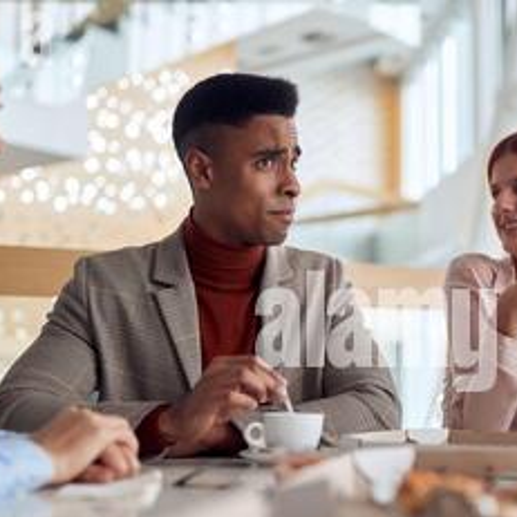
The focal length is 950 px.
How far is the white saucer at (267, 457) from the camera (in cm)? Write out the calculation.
Edges: (238, 455), (288, 454)
Physical size ≈ 5.2 cm
Size in the image = √((288 − 238)² + (455 − 454)²) = 50 px
Depth = focal length × physical size / size in the image = 950 × 5.2 / 50 = 98.8 cm
